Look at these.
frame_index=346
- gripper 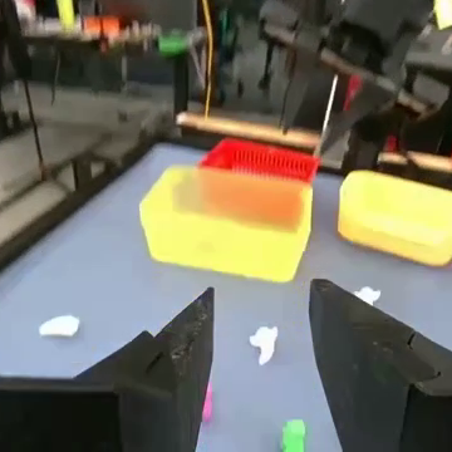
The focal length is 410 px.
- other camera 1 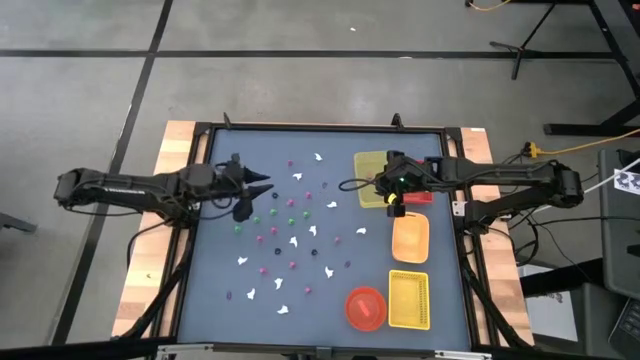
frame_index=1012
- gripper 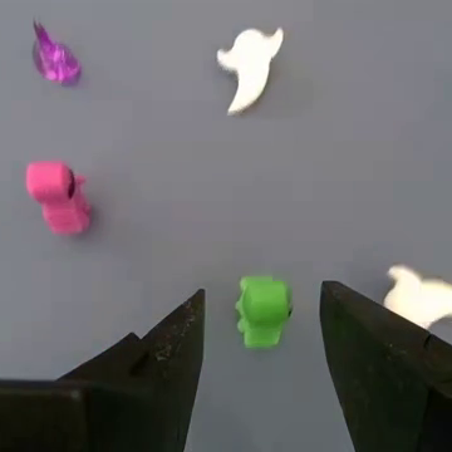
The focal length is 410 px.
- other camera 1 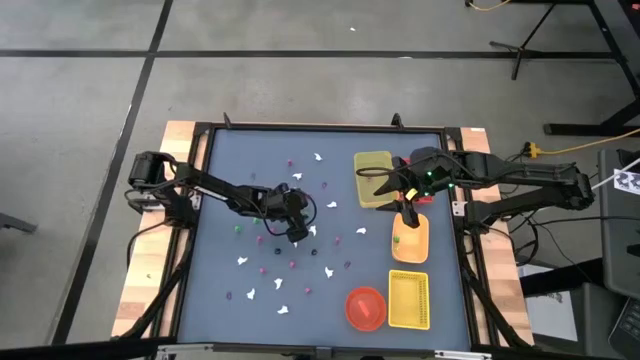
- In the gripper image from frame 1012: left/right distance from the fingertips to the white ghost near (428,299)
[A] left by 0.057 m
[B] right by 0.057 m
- B
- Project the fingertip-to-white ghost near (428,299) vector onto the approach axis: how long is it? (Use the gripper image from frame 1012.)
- 0.017 m.
